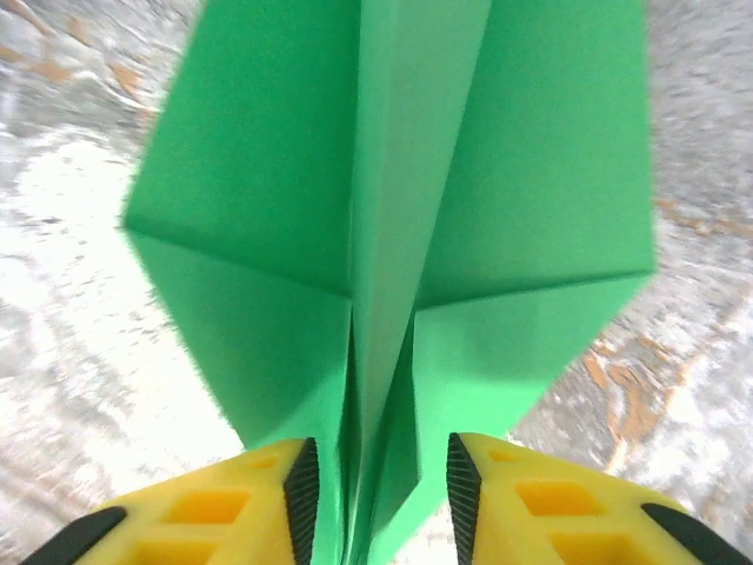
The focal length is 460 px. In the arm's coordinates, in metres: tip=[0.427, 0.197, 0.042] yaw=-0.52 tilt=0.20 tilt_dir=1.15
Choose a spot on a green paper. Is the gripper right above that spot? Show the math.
Green paper: at (388, 217)
Spot straight below the gripper: (383, 457)
Error right in the image ≈ 0.002 m
Error up in the image ≈ 0.049 m
Image right, in the arm's axes = (cos(yaw), sin(yaw)) = (cos(-0.52), sin(-0.52)) = (0.868, -0.497)
Image up, in the arm's axes = (-sin(yaw), cos(yaw)) = (0.497, 0.868)
Move = error right * image right + error up * image up = 0.002 * (0.868, -0.497) + 0.049 * (0.497, 0.868) = (0.026, 0.042) m
Target = tip + move = (0.427, 0.197) + (0.026, 0.042) = (0.453, 0.239) m
Length of the move = sqrt(0.026^2 + 0.042^2) = 0.049 m
Lined up (within 0.02 m)? 0.049 >= 0.02, so no
